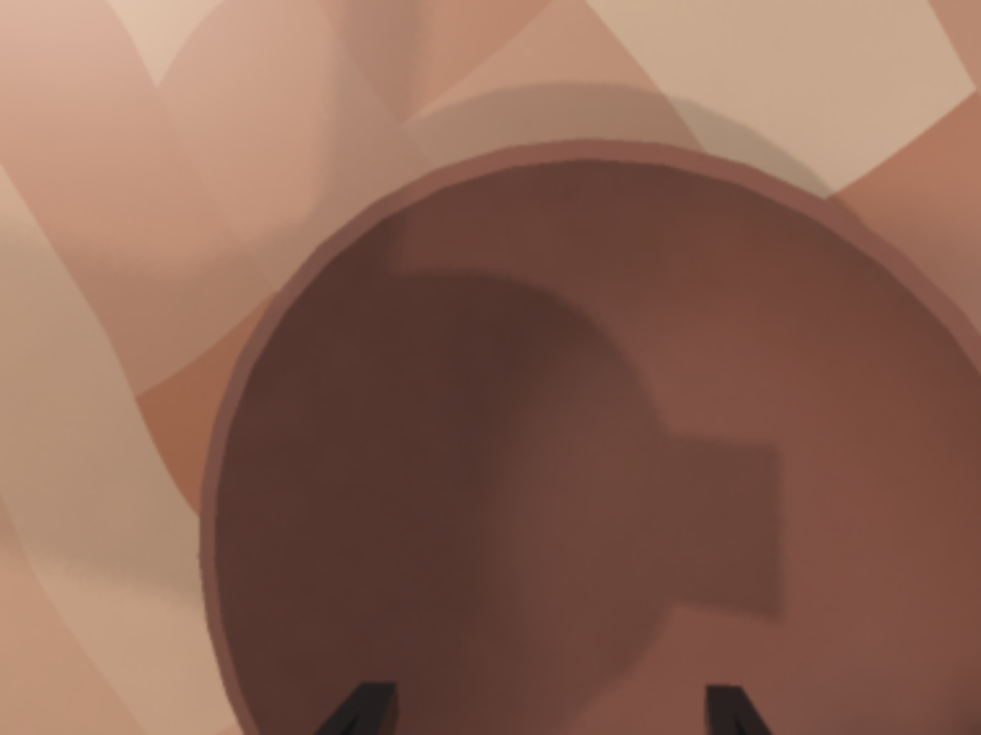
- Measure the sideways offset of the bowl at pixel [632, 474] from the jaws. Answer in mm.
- Right: 11 mm
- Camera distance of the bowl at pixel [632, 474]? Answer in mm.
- Roughly 178 mm
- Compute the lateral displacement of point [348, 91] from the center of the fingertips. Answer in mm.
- Left: 45 mm
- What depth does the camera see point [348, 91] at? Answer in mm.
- Roughly 190 mm
